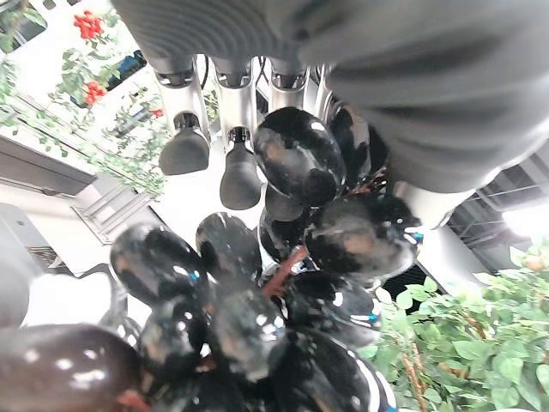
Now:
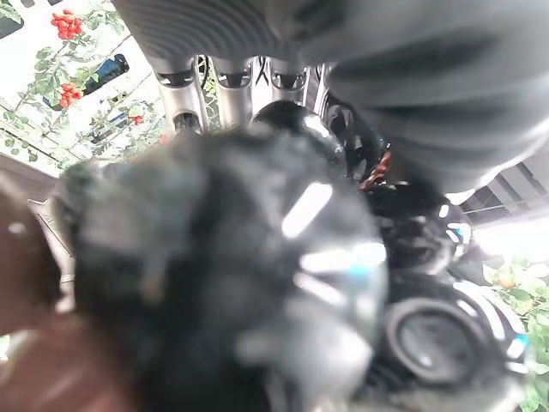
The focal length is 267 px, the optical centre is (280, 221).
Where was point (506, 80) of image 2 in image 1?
on the gripper
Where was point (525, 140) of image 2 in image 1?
on the gripper
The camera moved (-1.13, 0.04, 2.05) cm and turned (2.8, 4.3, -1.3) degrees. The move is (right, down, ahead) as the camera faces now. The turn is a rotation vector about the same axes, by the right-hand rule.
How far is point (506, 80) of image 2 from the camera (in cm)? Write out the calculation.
Same point in image 1: it moves with the camera, so can't triangulate
Estimated depth ≈ 4.9 cm
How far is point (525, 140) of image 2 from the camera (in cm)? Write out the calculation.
Same point in image 1: it moves with the camera, so can't triangulate
Estimated depth ≈ 5.6 cm
